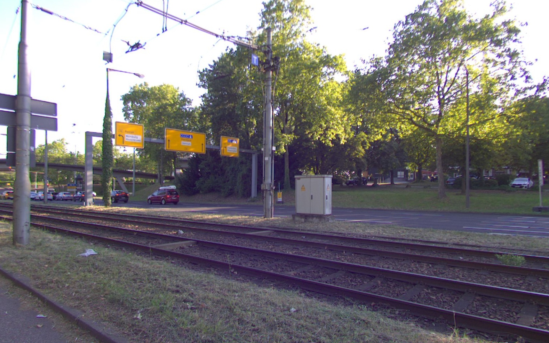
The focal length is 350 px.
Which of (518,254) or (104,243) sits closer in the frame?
(518,254)

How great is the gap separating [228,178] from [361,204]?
70.7 feet

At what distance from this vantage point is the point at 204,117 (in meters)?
55.4

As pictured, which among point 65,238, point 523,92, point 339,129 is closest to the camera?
point 65,238

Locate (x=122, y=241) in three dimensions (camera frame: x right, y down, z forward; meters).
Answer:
(-4.63, 2.06, 10.37)

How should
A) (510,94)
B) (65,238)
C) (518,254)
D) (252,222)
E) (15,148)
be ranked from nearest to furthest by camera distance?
1. (518,254)
2. (15,148)
3. (65,238)
4. (252,222)
5. (510,94)

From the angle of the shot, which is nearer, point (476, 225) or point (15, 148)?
point (15, 148)

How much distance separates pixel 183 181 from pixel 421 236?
1685 inches

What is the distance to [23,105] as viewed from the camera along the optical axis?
8.13m

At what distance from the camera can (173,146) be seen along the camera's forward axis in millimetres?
32133

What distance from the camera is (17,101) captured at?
810 cm

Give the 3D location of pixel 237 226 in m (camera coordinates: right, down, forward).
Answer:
(-1.47, 2.16, 13.76)

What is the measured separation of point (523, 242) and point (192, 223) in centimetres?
1147

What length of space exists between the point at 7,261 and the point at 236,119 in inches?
1534

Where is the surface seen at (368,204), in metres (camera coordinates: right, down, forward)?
(8.24, 2.85, 30.77)

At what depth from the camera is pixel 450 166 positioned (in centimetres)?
3672

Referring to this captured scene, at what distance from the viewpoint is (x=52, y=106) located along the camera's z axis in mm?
8904

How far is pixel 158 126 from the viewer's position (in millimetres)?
54570

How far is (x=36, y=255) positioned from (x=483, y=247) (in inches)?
393

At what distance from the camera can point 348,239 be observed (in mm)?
10123

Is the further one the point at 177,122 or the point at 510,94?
the point at 177,122

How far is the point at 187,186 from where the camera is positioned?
165 feet

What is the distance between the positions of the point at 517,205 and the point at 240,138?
2993cm
